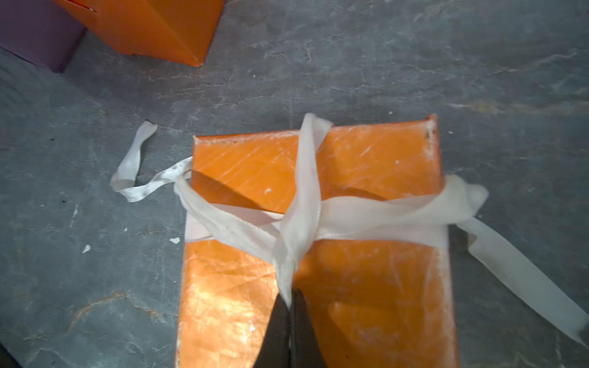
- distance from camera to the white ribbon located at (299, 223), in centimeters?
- 8.9 cm
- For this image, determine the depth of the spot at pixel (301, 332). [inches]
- 2.7 in
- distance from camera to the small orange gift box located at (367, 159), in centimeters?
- 9.6 cm
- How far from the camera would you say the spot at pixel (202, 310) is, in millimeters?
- 105 mm
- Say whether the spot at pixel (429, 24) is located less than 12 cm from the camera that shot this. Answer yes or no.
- no
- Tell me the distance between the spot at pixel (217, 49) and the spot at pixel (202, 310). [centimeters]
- 24.0 cm
